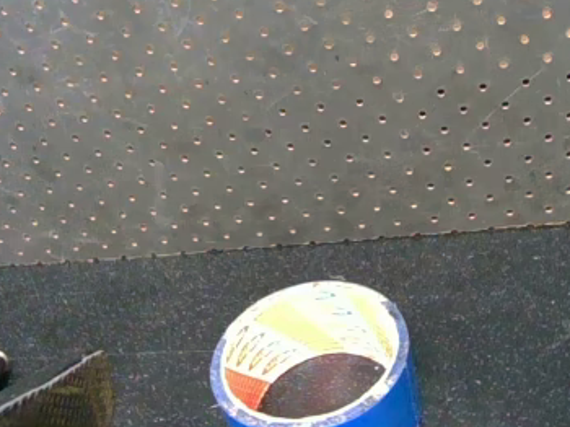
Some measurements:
Operator: Determine how far the end effector tips are from the blue tape roll @ 320,374. In mm, please.
Robot: 207 millimeters
